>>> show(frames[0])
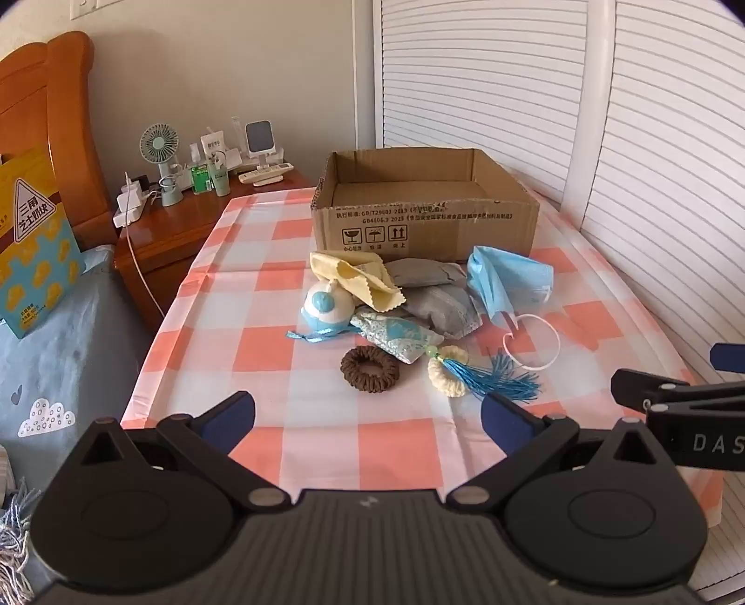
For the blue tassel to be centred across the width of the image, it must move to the left.
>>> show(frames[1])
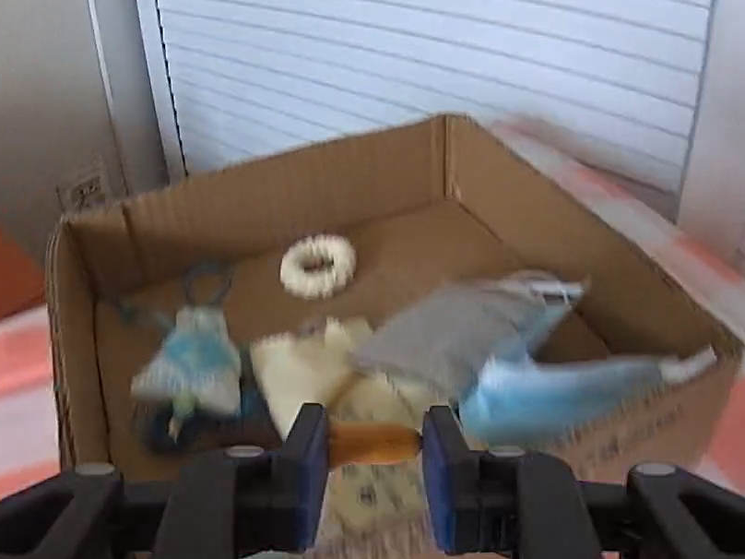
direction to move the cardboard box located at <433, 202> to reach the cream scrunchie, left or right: left
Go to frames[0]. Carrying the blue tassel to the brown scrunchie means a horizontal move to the left in the frame.
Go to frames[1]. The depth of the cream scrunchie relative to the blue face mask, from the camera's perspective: farther.
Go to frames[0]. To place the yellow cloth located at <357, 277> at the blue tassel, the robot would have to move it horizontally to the right in the image.
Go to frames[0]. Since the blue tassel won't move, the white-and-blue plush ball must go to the right in the image to meet it.
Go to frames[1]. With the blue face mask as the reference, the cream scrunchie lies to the left in the picture.
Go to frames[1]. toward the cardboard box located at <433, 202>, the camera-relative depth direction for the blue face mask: farther
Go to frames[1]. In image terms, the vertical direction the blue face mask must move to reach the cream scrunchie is up.
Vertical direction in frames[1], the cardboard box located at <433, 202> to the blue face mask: down.
